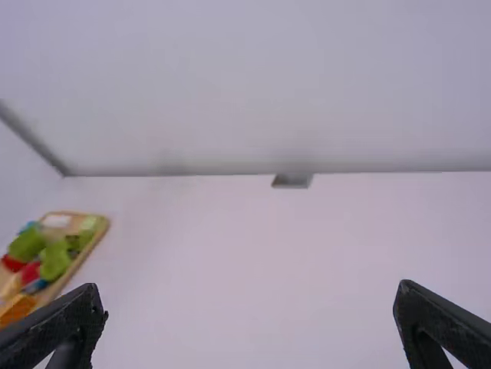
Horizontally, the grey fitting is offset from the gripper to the right.
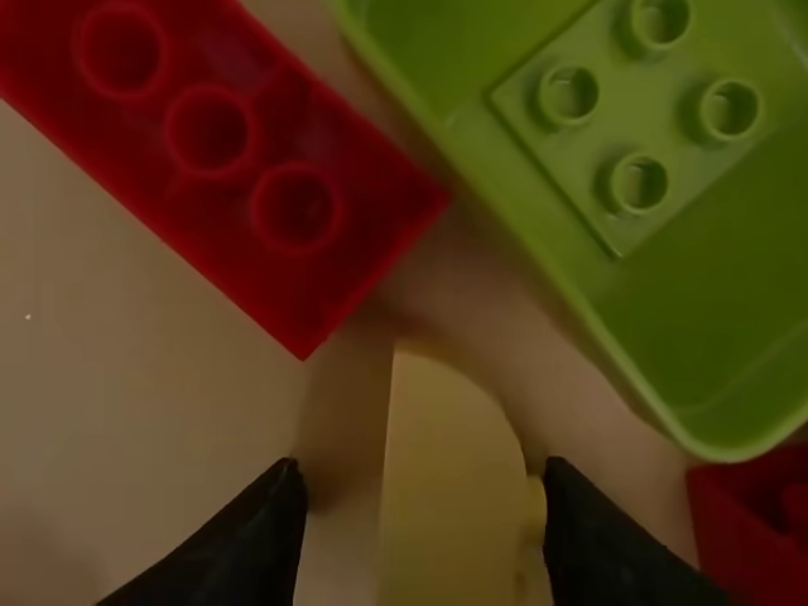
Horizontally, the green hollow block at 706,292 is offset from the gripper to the right.
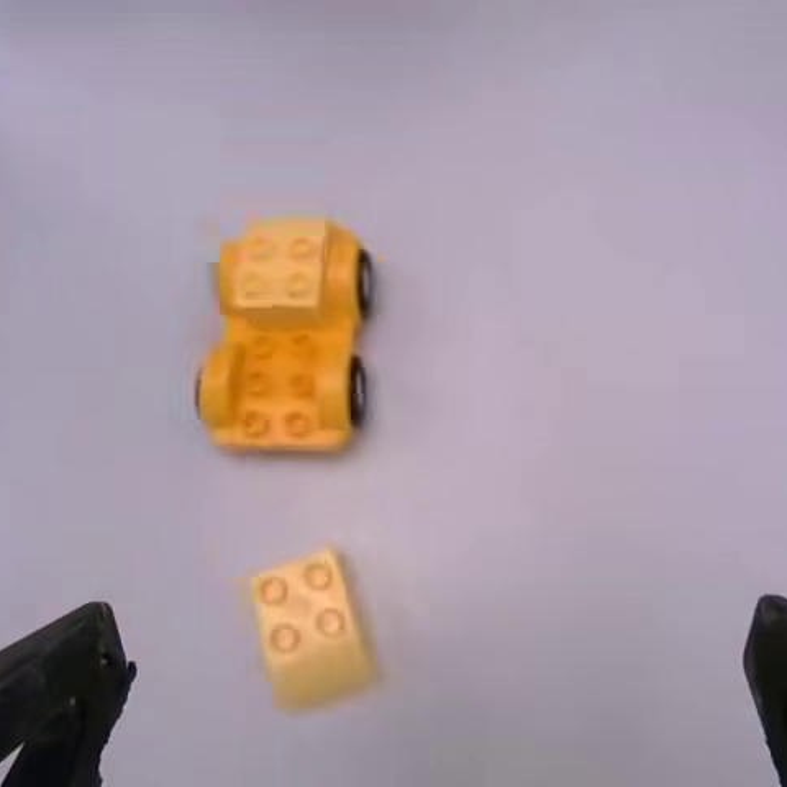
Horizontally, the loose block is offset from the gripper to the left.
